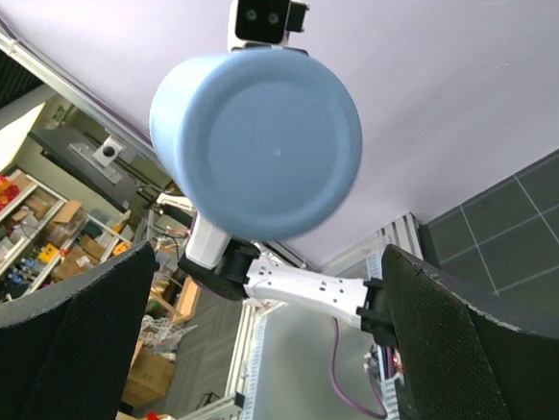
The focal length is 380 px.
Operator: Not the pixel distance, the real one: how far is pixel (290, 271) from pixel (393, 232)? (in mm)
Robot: 345 mm
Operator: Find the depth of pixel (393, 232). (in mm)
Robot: 849 mm
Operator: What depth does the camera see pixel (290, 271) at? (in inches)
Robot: 23.8 in
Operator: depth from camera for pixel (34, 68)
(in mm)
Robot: 724 mm
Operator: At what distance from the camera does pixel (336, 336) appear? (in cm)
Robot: 73.9 cm
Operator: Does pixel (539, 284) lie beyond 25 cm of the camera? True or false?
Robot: true
